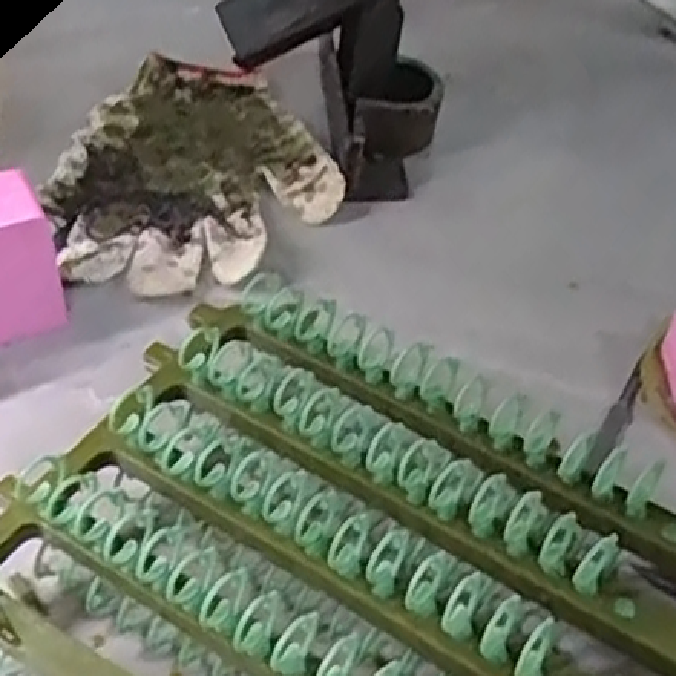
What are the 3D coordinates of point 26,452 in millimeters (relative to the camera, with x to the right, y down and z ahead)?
(-135, 50, 447)

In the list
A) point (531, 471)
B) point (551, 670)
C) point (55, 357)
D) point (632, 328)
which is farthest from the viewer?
point (632, 328)

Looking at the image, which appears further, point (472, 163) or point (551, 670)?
point (472, 163)

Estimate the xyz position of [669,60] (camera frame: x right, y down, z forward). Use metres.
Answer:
(0.228, -0.191, 0.743)

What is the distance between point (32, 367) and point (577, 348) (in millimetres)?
258

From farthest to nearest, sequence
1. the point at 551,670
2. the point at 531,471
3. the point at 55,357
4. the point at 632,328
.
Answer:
the point at 632,328 → the point at 55,357 → the point at 531,471 → the point at 551,670

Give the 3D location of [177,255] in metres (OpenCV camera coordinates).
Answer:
(-0.082, -0.042, 0.535)

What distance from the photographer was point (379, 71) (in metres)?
0.61

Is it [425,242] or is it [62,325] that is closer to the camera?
[62,325]

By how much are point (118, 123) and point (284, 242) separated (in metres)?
0.12

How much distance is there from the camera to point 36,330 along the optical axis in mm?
490

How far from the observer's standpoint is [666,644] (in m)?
0.35

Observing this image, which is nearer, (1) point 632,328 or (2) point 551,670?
(2) point 551,670

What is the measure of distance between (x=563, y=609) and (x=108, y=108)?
1.277 ft

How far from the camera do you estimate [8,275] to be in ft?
1.52

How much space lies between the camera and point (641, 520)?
1.261 feet

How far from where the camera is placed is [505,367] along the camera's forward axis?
0.50m

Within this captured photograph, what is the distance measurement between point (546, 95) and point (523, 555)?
1.328ft

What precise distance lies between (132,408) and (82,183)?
21.0 centimetres

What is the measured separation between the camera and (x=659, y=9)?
773mm

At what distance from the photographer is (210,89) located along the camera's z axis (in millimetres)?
636

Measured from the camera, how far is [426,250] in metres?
0.57

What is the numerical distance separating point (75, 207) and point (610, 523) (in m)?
0.32
